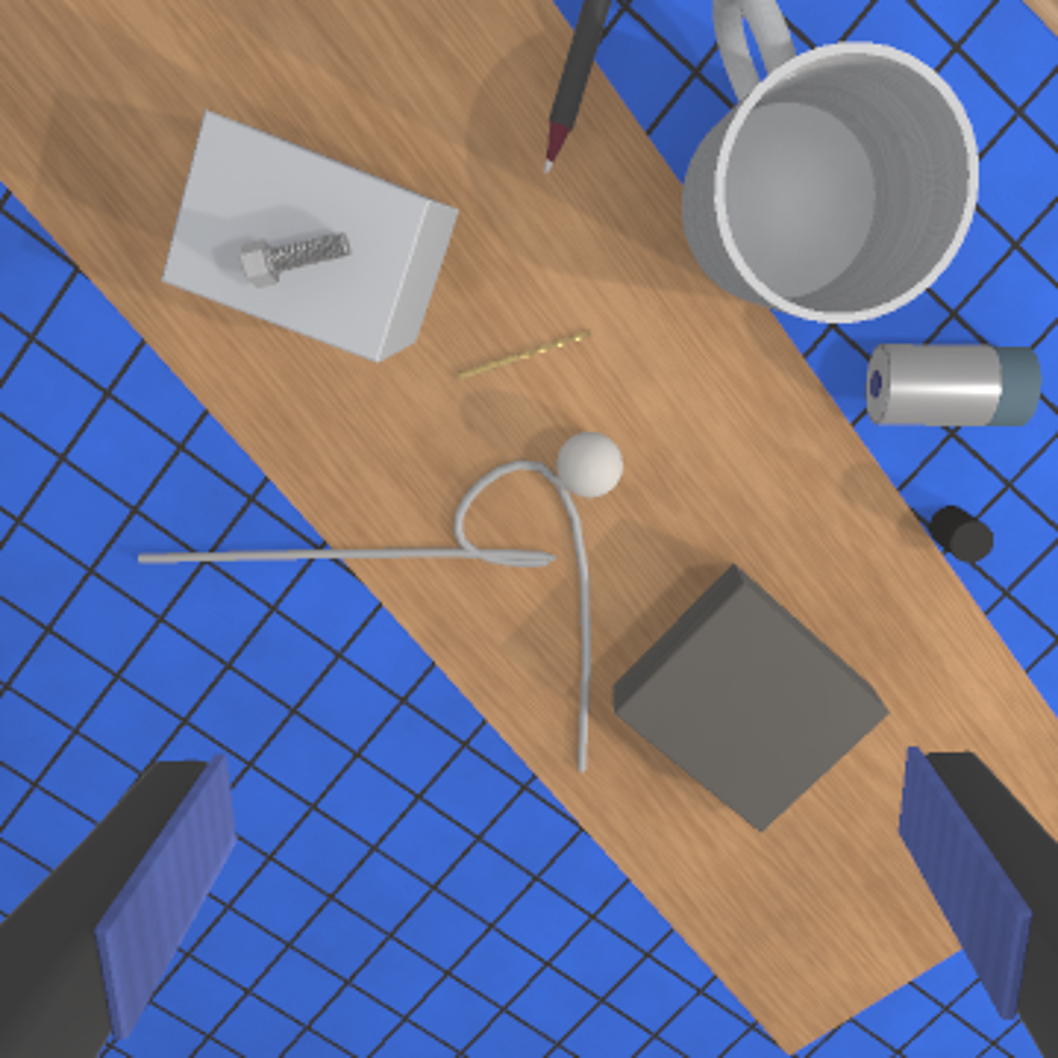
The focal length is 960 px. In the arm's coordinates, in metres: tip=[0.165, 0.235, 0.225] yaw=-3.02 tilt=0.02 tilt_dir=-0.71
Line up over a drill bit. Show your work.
Drill bit: pixel (518, 357)
Where the gripper would land: (578, 397)
Gap right in the picture ≈ -0.025 m
Gap up in the picture ≈ 0.018 m
Picture right, in the arm's axes = (cos(yaw), sin(yaw)) = (cos(-3.02), sin(-3.02)) = (-0.993, -0.121)
Picture up, in the arm's axes = (-sin(yaw), cos(yaw)) = (0.121, -0.993)
Move = gap right × picture right + gap up × picture up = -0.025 × (-0.993, -0.121) + 0.018 × (0.121, -0.993) = (0.027, -0.015) m
Target = tip + move = (0.165, 0.235) + (0.027, -0.015) = (0.192, 0.220) m
Distance to move = √(0.027² + (-0.015)²) = 0.031 m
Lined up already (within 0.02 m)? 0.031 ≥ 0.02, so no
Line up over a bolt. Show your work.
Bolt: pixel (289, 257)
Where the gripper would land: (578, 397)
Gap right in the picture ≈ -0.092 m
Gap up in the picture ≈ 0.059 m
Picture right, in the arm's axes = (cos(yaw), sin(yaw)) = (cos(-3.02), sin(-3.02)) = (-0.993, -0.121)
Picture up, in the arm's axes = (-sin(yaw), cos(yaw)) = (0.121, -0.993)
Move = gap right × picture right + gap up × picture up = -0.092 × (-0.993, -0.121) + 0.059 × (0.121, -0.993) = (0.098, -0.047) m
Target = tip + move = (0.165, 0.235) + (0.098, -0.047) = (0.263, 0.188) m
Distance to move = √(0.098² + (-0.047)²) = 0.109 m
Lined up already (within 0.02 m)? 0.109 ≥ 0.02, so no
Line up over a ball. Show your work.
Ball: pixel (589, 465)
Where the gripper would land: (578, 397)
Gap right in the picture ≈ 0.004 m
Gap up in the picture ≈ -0.024 m
Picture right, in the arm's axes = (cos(yaw), sin(yaw)) = (cos(-3.02), sin(-3.02)) = (-0.993, -0.121)
Picture up, in the arm's axes = (-sin(yaw), cos(yaw)) = (0.121, -0.993)
Move = gap right × picture right + gap up × picture up = 0.004 × (-0.993, -0.121) + (-0.024) × (0.121, -0.993) = (-0.007, 0.023) m
Target = tip + move = (0.165, 0.235) + (-0.007, 0.023) = (0.158, 0.258) m
Distance to move = √((-0.007)² + 0.023²) = 0.024 m
Lined up already (within 0.02 m)? 0.024 ≥ 0.02, so no
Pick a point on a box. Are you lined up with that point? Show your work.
Box: pixel (304, 207)
Where the gripper would land: (578, 397)
Gap right in the picture ≈ -0.089 m
Gap up in the picture ≈ 0.073 m
Picture right, in the arm's axes = (cos(yaw), sin(yaw)) = (cos(-3.02), sin(-3.02)) = (-0.993, -0.121)
Picture up, in the arm's axes = (-sin(yaw), cos(yaw)) = (0.121, -0.993)
Move = gap right × picture right + gap up × picture up = -0.089 × (-0.993, -0.121) + 0.073 × (0.121, -0.993) = (0.097, -0.062) m
Target = tip + move = (0.165, 0.235) + (0.097, -0.062) = (0.262, 0.173) m
Distance to move = √(0.097² + (-0.062)²) = 0.115 m
Lined up (within 0.02 m)? 0.115 ≥ 0.02, so no
